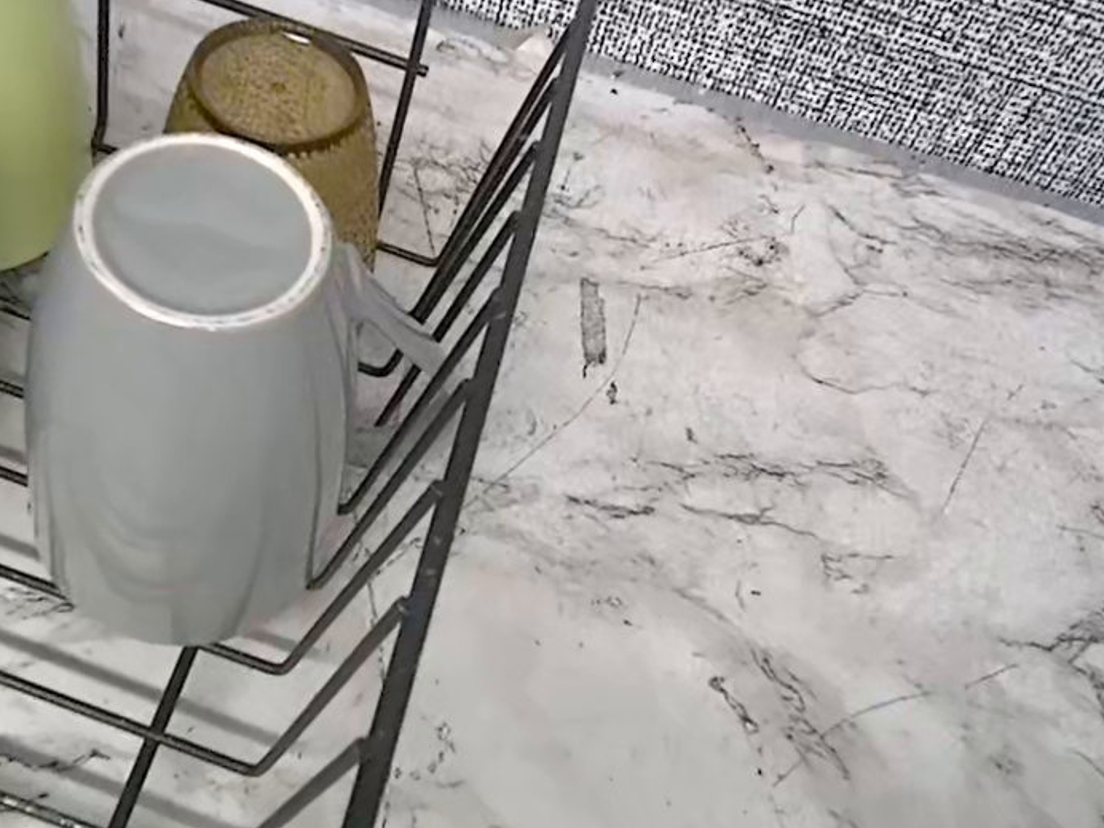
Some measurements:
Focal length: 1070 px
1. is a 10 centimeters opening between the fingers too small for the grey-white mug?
No
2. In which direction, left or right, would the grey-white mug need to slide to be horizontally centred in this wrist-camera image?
Right
